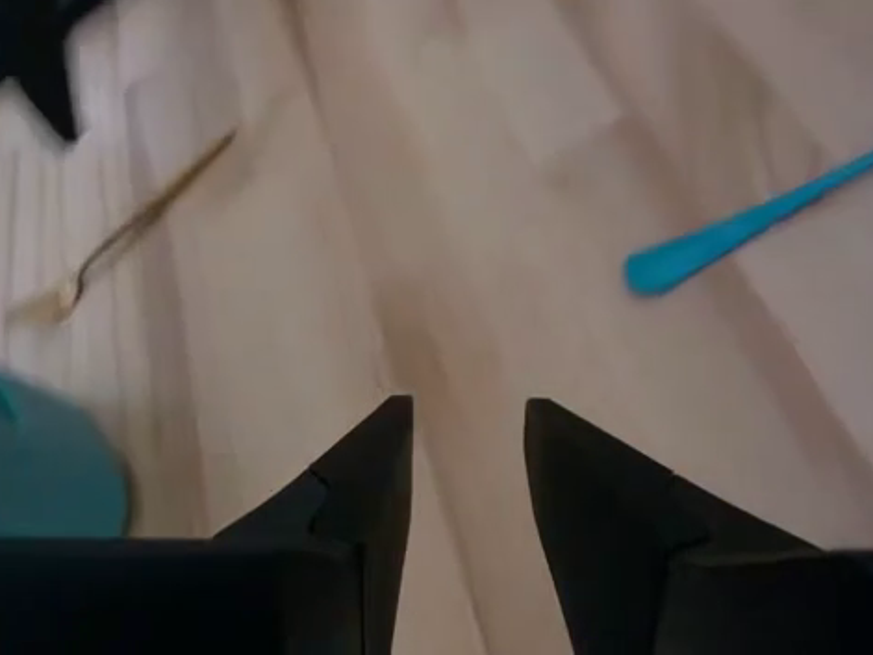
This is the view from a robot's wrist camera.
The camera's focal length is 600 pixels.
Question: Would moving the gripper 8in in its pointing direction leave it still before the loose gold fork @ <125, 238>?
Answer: yep

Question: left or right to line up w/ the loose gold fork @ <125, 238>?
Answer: left

